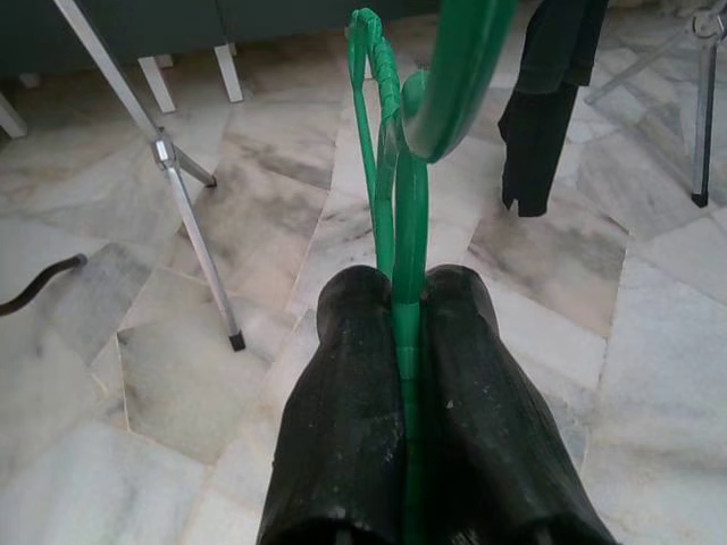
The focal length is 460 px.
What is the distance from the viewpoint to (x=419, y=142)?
71 mm

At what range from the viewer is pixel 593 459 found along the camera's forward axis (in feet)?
2.374

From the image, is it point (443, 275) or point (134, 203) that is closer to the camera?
point (443, 275)

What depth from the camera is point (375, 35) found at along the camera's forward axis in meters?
0.127

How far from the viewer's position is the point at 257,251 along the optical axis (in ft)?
3.202

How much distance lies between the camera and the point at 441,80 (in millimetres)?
64

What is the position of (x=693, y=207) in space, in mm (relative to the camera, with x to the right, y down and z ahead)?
(740, -148, 1022)

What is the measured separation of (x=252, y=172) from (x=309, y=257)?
311 millimetres

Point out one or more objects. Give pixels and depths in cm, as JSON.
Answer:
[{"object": "hook", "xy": [454, 68], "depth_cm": 6.4}]

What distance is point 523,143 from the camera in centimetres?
78.5

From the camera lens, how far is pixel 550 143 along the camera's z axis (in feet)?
2.499

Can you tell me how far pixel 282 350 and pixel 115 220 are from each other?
0.526 meters

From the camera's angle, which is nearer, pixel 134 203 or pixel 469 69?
pixel 469 69

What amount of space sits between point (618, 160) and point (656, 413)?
63.0 cm

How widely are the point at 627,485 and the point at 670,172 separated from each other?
759mm

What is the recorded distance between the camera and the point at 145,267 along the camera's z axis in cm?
95.5

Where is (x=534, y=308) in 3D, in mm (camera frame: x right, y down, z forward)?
(328, 68, 881)

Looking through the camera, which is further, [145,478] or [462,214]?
[462,214]
